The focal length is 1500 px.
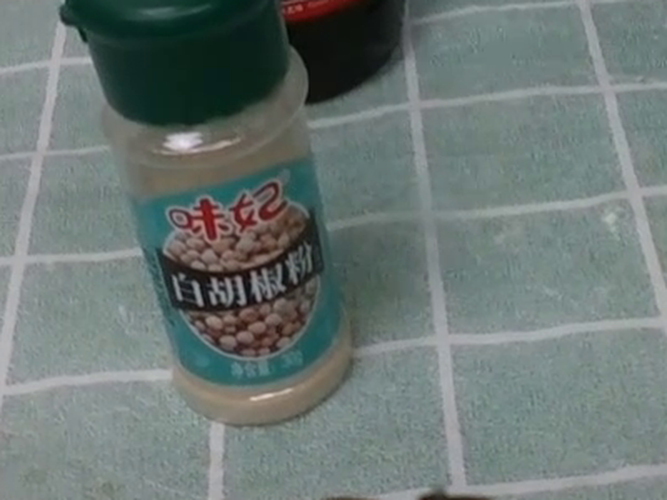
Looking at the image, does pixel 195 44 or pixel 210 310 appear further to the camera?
pixel 210 310

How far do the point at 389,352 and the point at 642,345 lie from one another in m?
0.052

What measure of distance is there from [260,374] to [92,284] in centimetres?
6.5

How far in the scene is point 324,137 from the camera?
0.371 m

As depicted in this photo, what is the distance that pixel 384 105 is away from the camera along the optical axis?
0.377 meters

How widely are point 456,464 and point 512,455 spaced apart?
0.011 meters

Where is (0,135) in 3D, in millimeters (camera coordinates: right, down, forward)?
(-85, -29, 388)

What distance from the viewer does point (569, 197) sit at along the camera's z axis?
34.4cm

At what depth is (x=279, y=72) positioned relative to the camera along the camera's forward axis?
0.257 meters

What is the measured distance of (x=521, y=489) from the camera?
0.940 ft

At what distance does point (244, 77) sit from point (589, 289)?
10.6 cm

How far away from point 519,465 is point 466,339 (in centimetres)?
3.5

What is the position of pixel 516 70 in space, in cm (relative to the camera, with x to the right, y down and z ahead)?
(4.7, -4.6, 38.1)

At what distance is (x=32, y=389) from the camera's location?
1.055 ft

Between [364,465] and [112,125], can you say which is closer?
[112,125]

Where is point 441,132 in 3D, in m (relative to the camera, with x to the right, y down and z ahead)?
(0.026, -0.029, 0.367)

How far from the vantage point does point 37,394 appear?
1.052ft

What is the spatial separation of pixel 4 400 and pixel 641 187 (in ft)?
0.491

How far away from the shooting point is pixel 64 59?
41.0cm

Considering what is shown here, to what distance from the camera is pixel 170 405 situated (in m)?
0.313

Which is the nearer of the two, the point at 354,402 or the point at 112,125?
the point at 112,125
